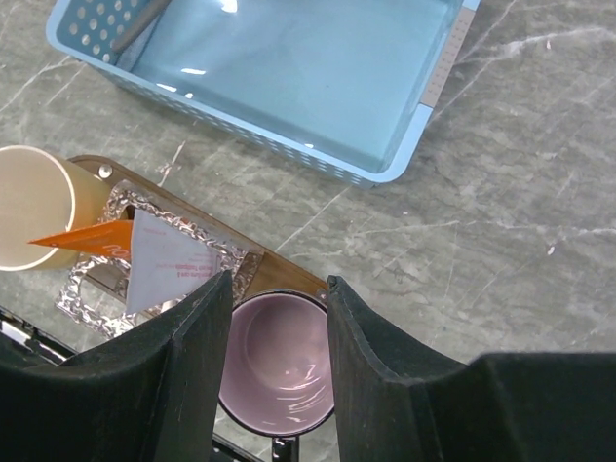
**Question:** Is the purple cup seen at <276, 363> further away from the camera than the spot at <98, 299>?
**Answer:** yes

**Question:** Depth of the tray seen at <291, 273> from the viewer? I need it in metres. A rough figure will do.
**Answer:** about 0.35 metres

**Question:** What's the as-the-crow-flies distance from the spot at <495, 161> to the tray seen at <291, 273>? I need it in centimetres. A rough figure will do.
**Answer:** about 21 centimetres

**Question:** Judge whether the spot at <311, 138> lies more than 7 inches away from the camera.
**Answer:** yes

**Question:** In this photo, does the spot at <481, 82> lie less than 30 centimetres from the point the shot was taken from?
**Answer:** no

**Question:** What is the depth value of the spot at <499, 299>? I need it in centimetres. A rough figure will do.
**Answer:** about 37 centimetres

